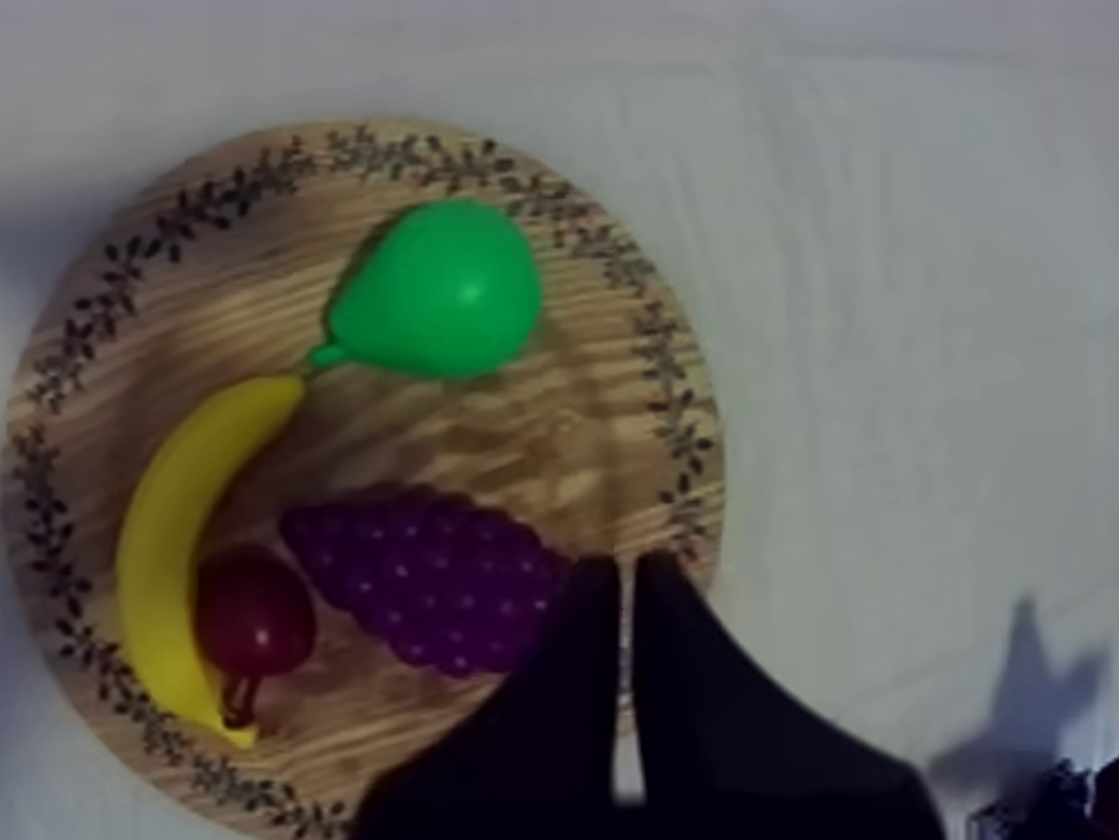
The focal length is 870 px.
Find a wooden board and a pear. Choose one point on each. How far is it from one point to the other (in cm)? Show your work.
Wooden board: pixel (590, 427), depth: about 40.9 cm
Pear: pixel (438, 293), depth: about 32.7 cm
Difference across the image: about 7.7 cm
Depth difference = 40.9 - 32.7 = 8.2 cm
Distance = sqrt(difference across the image^2 + depth difference^2) = sqrt(7.7^2 + 8.2^2) = 11.2 cm
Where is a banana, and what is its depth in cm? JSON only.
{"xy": [175, 532], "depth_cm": 30.9}
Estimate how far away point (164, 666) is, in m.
0.309
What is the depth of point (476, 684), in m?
0.391
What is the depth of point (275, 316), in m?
0.353
